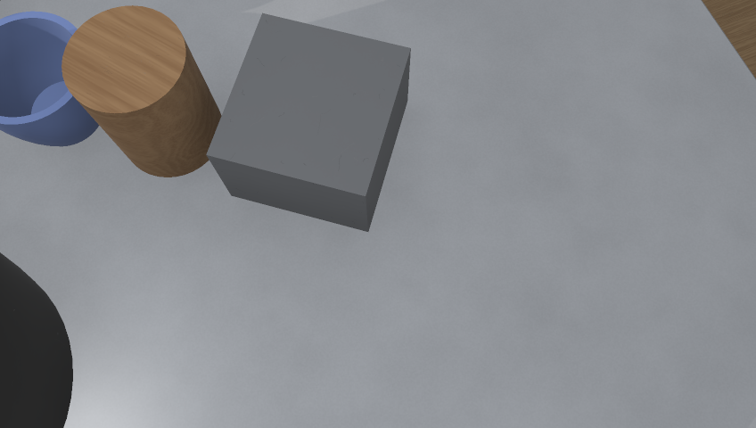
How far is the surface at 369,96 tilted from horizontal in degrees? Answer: 0°
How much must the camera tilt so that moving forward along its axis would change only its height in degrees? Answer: 19°
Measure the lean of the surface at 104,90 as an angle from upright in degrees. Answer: 90°
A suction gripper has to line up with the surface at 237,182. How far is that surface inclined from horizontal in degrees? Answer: 90°
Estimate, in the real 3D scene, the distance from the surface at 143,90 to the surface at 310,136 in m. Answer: 0.058 m
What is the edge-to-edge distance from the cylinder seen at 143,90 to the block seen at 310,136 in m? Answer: 0.012 m
